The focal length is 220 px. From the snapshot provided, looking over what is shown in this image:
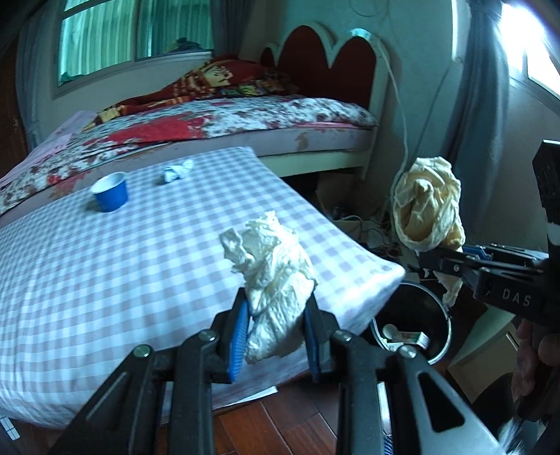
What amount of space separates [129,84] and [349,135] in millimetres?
1816

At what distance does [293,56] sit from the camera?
1240 mm

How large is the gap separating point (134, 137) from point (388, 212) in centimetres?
113.4

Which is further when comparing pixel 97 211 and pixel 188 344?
pixel 97 211

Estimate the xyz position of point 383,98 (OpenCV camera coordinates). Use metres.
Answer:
(0.502, -0.632, 0.846)

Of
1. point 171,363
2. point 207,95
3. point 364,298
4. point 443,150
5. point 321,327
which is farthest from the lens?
point 207,95

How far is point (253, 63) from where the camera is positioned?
122.2 cm

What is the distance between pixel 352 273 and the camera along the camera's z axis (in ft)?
0.82

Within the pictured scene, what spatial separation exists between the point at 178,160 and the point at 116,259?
0.35 m

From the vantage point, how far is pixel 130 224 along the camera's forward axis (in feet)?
1.01

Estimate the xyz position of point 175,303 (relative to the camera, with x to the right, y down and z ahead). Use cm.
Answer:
(-11.3, 8.0, 20.6)

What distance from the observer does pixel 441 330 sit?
40.3cm

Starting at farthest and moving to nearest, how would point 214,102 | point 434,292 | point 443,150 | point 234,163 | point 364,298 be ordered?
point 214,102 → point 434,292 → point 443,150 → point 234,163 → point 364,298

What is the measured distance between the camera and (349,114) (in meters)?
0.82

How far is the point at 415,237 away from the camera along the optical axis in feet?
0.42

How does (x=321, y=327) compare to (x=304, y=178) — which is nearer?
(x=321, y=327)

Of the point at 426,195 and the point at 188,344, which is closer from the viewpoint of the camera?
the point at 188,344

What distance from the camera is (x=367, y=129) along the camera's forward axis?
906mm

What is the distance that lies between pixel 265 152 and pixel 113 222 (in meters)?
0.55

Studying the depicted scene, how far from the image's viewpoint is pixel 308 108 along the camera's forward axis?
0.77 metres

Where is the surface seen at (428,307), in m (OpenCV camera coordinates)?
(0.407, 0.211, 0.470)

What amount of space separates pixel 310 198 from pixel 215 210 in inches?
31.95

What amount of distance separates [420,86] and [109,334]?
3.934ft
